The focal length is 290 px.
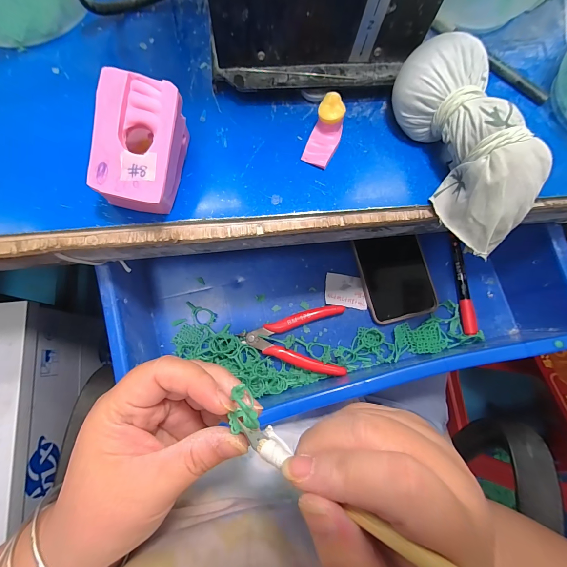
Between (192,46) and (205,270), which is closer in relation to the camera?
(192,46)

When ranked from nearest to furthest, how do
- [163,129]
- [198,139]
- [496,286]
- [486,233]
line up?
[163,129], [486,233], [198,139], [496,286]

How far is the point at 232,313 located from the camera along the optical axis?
330 millimetres

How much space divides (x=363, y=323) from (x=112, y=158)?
0.284m

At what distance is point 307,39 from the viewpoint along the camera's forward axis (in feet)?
0.659

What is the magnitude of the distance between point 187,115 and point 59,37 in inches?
5.13

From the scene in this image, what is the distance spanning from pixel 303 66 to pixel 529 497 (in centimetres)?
46.5

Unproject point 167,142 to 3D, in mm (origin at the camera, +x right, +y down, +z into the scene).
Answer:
(-71, -85, 171)

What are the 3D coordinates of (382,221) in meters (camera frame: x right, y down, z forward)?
(0.072, -0.045, 0.216)

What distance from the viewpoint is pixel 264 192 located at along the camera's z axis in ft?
0.690

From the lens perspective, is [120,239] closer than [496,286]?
Yes

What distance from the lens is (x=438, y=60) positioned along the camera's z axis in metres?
0.188

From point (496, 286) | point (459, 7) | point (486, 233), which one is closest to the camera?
point (486, 233)

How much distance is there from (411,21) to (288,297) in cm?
24.9

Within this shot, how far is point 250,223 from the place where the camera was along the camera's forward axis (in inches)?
8.22

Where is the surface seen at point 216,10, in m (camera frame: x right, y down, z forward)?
(-0.042, -0.169, 0.178)

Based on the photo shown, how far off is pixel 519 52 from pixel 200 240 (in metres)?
0.312

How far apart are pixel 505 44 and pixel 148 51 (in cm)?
30.2

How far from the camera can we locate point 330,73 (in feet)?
0.718

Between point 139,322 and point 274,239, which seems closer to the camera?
point 274,239

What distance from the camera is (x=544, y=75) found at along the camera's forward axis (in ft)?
0.813

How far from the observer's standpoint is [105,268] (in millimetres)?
248

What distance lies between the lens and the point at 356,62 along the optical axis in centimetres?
22.1
